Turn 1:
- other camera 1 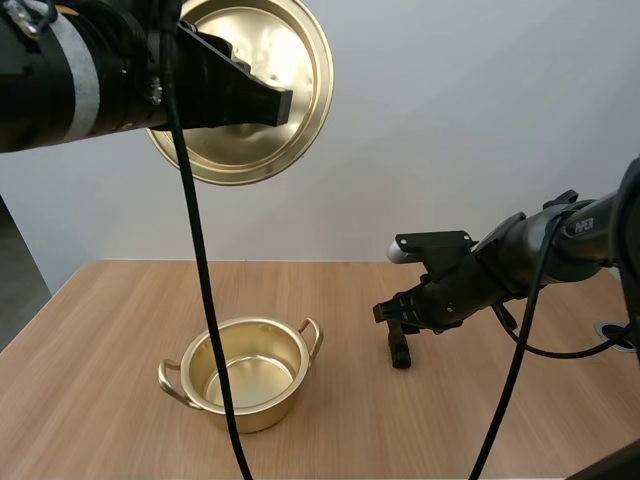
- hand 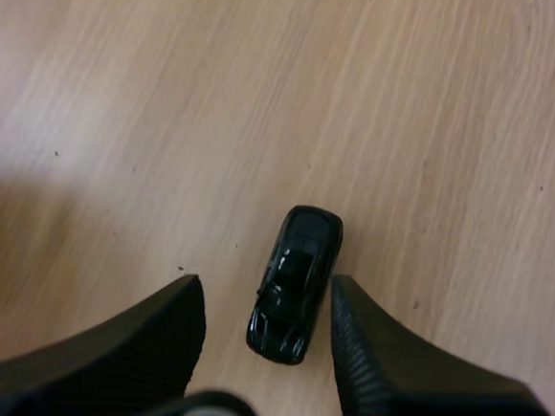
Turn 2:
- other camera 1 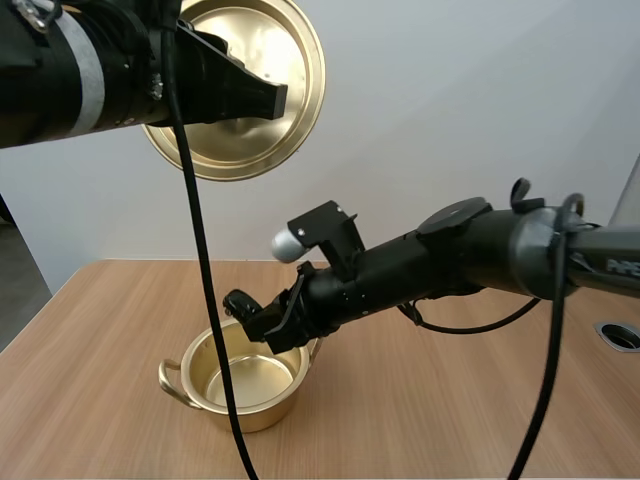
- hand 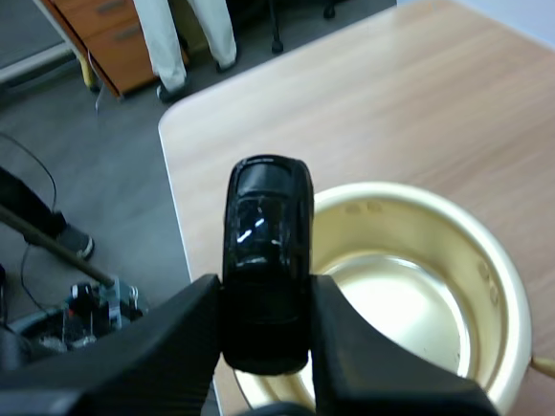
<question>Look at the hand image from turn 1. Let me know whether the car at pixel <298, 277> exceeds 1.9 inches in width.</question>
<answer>nope</answer>
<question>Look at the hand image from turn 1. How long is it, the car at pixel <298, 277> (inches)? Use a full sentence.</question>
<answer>Lengthwise, the car at pixel <298, 277> comes in at around 2.6 inches.</answer>
